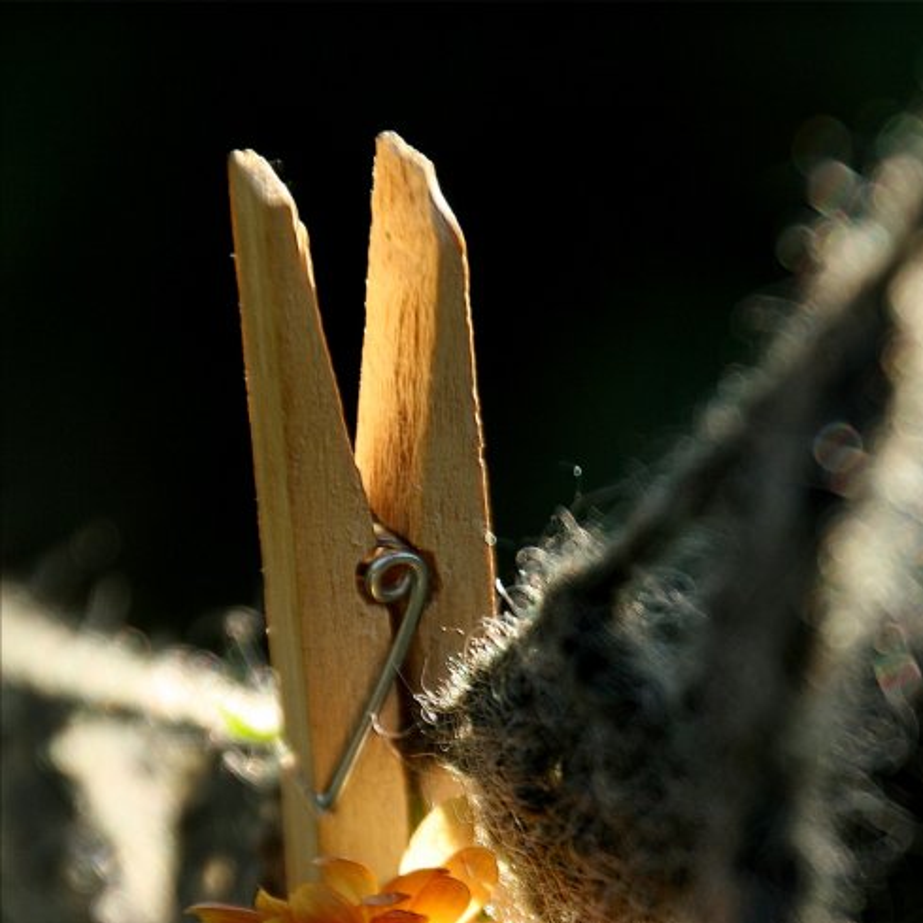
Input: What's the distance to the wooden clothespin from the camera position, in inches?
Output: Approx. 7.9 inches
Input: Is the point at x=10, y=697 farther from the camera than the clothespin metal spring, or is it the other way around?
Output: The point at x=10, y=697
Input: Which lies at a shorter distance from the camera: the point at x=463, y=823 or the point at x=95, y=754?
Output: The point at x=463, y=823
